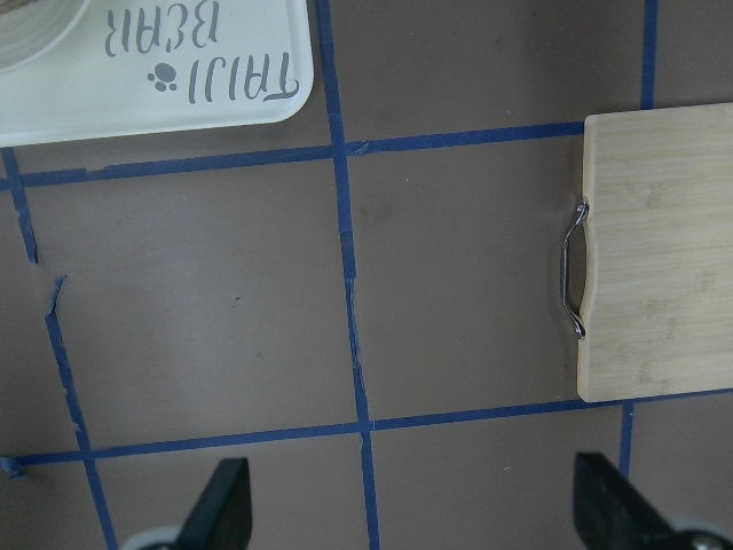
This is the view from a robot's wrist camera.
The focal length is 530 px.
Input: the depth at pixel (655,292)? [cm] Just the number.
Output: 43.4
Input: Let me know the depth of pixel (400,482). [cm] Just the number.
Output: 49.0
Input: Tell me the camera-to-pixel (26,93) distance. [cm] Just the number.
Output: 38.1
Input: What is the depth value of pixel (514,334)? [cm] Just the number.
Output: 45.4
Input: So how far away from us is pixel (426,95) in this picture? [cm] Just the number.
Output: 39.7
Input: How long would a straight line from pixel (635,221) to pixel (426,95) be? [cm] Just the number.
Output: 19.1
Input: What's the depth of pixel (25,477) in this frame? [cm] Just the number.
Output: 46.7
